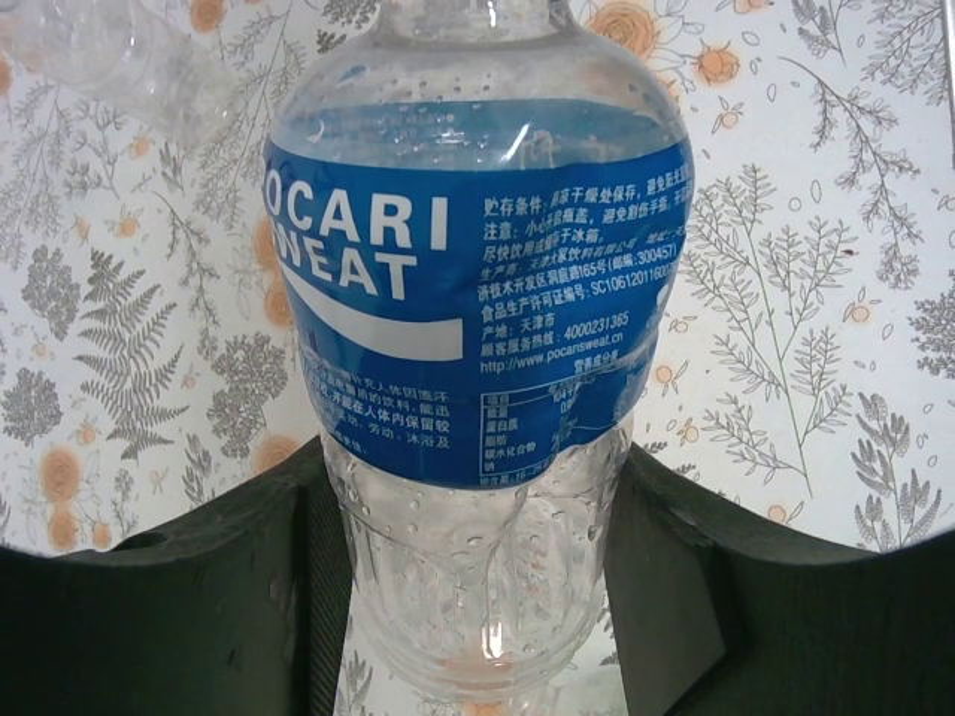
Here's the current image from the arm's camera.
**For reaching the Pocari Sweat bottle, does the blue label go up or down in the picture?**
Up

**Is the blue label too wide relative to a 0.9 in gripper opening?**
Yes

